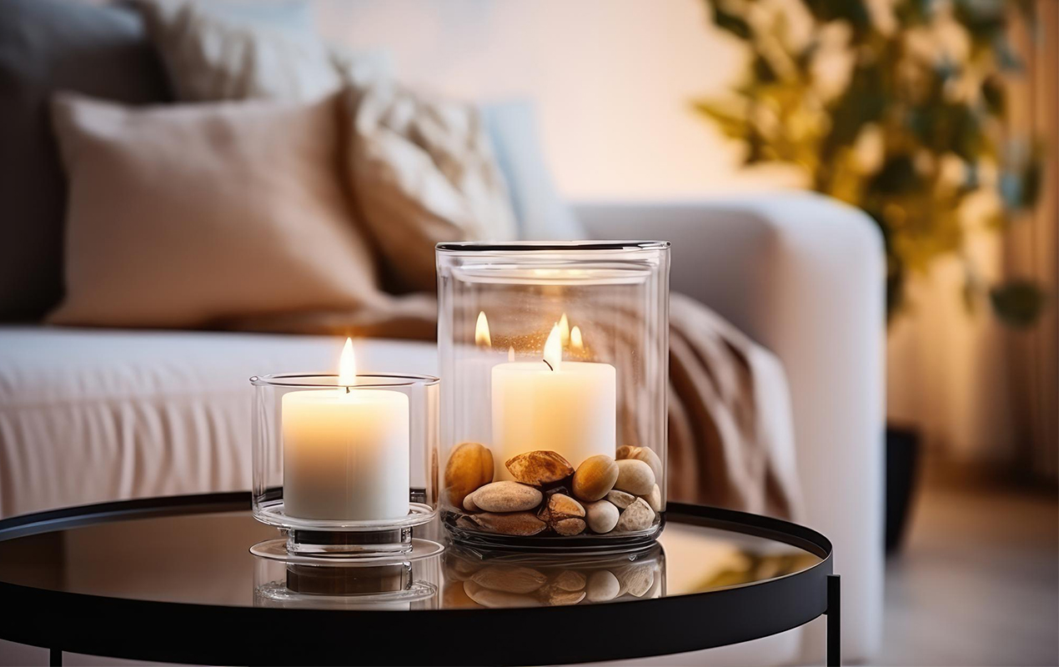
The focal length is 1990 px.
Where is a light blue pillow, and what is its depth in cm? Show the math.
Position in the image: (529, 173)
Opposite edges: (499, 102), (556, 239)
Size in the image = √((556 − 499)² + (239 − 102)²) = 148 px
Physical size ≈ 20.8 cm
Distance = focal length × physical size / size in the image = 1990 × 20.8 / 148 = 279.7 cm
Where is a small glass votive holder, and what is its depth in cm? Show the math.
Position in the image: (345, 461)
Opposite edges: (252, 424), (436, 497)
Size in the image = √((436 − 252)² + (497 − 424)²) = 198 px
Physical size ≈ 14.1 cm
Distance = focal length × physical size / size in the image = 1990 × 14.1 / 198 = 141.7 cm
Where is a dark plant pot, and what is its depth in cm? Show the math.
Position in the image: (900, 481)
Opposite edges: (893, 552), (905, 428)
Size in the image = √((905 − 893)² + (552 − 428)²) = 125 px
Physical size ≈ 20.4 cm
Distance = focal length × physical size / size in the image = 1990 × 20.4 / 125 = 324.8 cm
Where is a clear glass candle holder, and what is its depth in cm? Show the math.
Position in the image: (553, 392)
Opposite edges: (553, 243), (555, 546)
Size in the image = √((555 − 553)² + (546 − 243)²) = 303 px
Physical size ≈ 22.3 cm
Distance = focal length × physical size / size in the image = 1990 × 22.3 / 303 = 146.5 cm
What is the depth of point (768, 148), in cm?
348.0
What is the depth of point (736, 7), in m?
3.503
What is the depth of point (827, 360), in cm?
253.5
